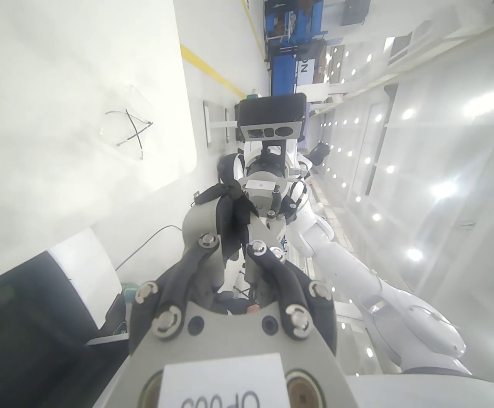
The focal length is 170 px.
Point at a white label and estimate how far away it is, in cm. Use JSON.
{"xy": [252, 381], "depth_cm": 4.6}
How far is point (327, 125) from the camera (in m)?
6.287
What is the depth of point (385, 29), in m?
4.320
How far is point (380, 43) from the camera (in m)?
4.738
